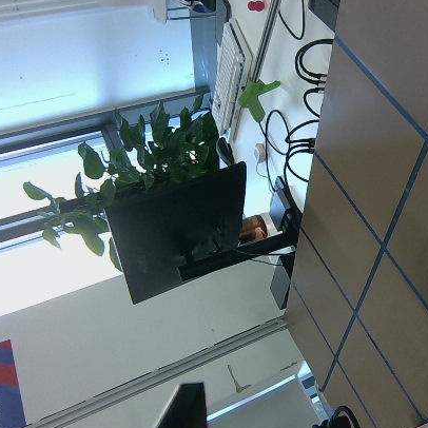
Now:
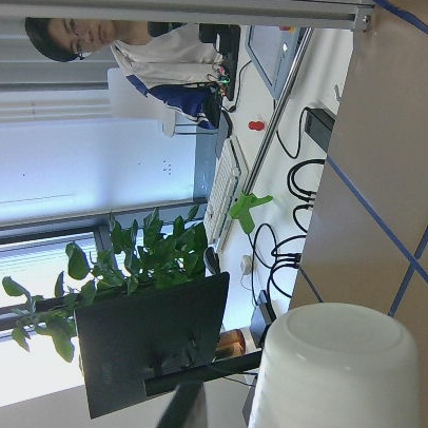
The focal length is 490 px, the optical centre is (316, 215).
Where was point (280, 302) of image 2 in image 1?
[298, 186]
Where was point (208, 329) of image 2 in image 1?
[231, 217]
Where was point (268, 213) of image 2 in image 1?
[277, 99]
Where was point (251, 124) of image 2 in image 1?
[250, 5]
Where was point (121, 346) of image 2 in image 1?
[152, 238]
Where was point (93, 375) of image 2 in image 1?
[130, 266]
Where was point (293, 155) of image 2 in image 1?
[298, 36]
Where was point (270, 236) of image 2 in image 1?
[281, 123]
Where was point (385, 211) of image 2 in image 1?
[398, 90]
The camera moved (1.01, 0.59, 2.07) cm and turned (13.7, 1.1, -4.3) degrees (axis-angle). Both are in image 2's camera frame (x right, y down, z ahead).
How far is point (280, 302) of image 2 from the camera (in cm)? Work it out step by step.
Same point in image 1: (298, 186)
Lens distortion: small
Corrected for the turn = (298, 186) rotated by (-13.7, -1.1, 4.3) degrees = (286, 302)
Disparity in x = 286 − 280 = 6 px, too small to triangulate
Depth by eye ≈ 117.4 cm
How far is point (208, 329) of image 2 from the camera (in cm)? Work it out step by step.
Same point in image 1: (231, 217)
Lens distortion: small
Corrected for the turn = (231, 217) rotated by (-13.7, -1.1, 4.3) degrees = (214, 330)
Disparity in x = 214 − 208 = 6 px, too small to triangulate
Depth by eye ≈ 118.6 cm
